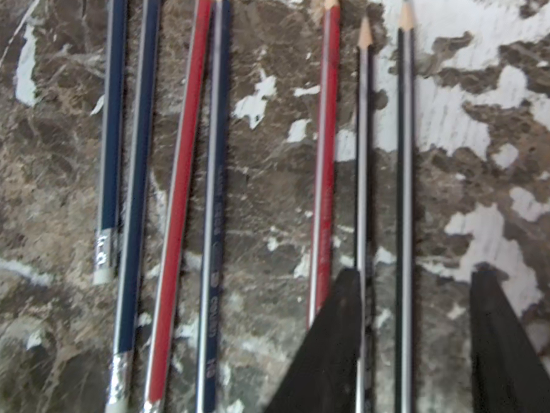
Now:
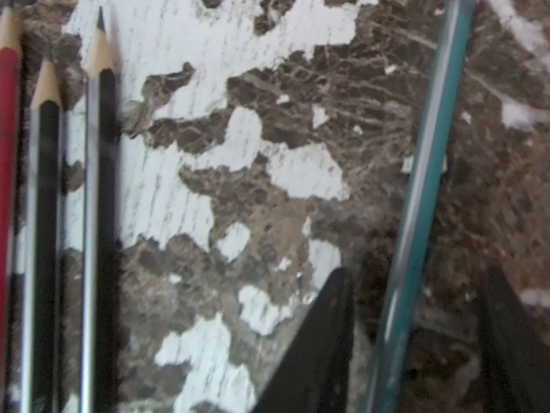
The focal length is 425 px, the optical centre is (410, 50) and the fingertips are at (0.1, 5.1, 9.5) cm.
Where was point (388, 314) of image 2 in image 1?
out of view
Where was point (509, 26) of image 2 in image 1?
out of view
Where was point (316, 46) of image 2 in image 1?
out of view
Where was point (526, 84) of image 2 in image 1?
out of view
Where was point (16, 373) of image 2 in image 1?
[339, 228]
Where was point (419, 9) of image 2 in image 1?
out of view
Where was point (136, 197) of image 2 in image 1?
[428, 119]
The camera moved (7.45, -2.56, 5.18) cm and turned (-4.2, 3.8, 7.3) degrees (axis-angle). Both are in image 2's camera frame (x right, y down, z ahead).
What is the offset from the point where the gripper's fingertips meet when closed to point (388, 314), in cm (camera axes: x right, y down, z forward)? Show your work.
Same point in image 1: out of view, so can't triangulate
Estimated depth ≈ 9.8 cm
Right of the camera ≈ -0.5 cm
Down from the camera ≈ 5.7 cm
From the fingertips = (right, down, depth) - fingertips = (-0.5, 5.7, 9.8) - (0.1, 5.1, 9.5) = (-0.6, 0.6, 0.3) cm
Between the fingers? yes
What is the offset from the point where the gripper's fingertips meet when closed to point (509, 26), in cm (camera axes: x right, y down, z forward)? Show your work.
Same point in image 1: out of view, so can't triangulate
Estimated depth ≈ 10.9 cm
Right of the camera = (x - centre x) × depth / focal length = (509 - 410) × 10.9 / 425 = 2.5 cm
Down from the camera = (y - centre y) × depth / focal length = (26 - 50) × 10.9 / 425 = -0.6 cm
From the fingertips = (right, down, depth) - fingertips = (2.5, -0.6, 10.9) - (0.1, 5.1, 9.5) = (2.4, -5.7, 1.4) cm
Between the fingers? no
